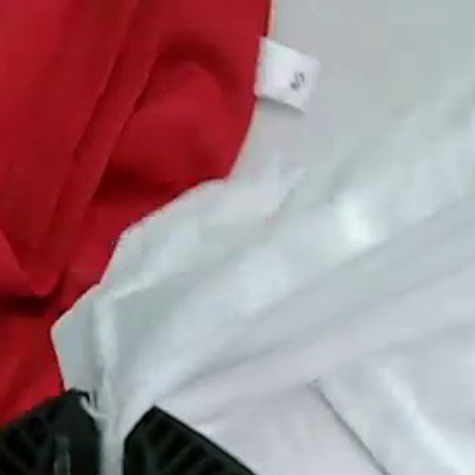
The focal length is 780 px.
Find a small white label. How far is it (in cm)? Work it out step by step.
Pixel: (284, 74)
Endpoints: (259, 66), (315, 83)
Apparent size = √((315 - 259)² + (83 - 66)²) = 59 px
Real size ≈ 1.6 cm
Depth = focal length × real size / apparent size = 780 × 1.6 / 59 = 21.2 cm
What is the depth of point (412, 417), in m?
0.22
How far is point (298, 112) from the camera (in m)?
0.21
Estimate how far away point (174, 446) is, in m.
0.12
